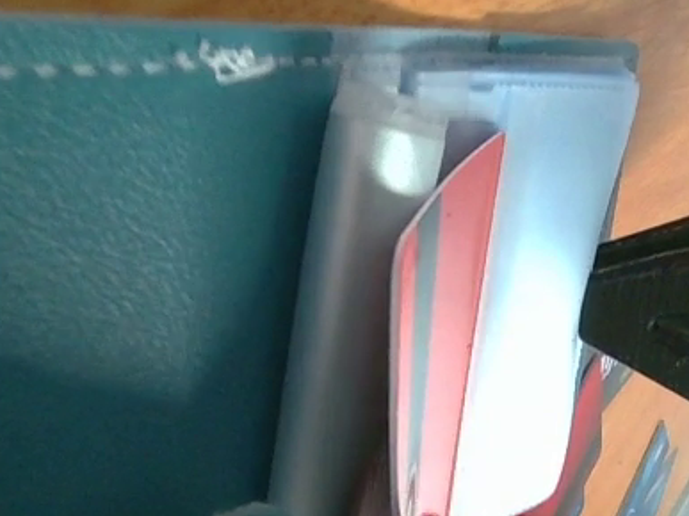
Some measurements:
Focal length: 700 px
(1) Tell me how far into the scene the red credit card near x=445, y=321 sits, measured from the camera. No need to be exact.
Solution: 105 mm
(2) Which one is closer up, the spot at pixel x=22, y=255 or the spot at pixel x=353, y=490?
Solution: The spot at pixel x=22, y=255
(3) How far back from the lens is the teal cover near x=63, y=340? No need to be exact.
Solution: 65 mm
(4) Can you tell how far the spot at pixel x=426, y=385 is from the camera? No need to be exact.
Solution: 102 mm
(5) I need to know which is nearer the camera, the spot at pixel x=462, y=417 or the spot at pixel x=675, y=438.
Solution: The spot at pixel x=462, y=417
